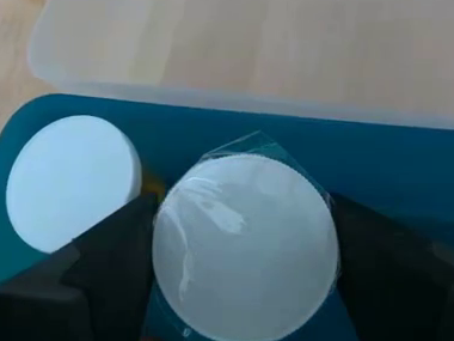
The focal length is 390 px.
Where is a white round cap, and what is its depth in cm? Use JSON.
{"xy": [74, 181], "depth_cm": 11.9}
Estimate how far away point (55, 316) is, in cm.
5.0
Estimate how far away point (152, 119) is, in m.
0.128
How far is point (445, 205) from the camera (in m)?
0.144
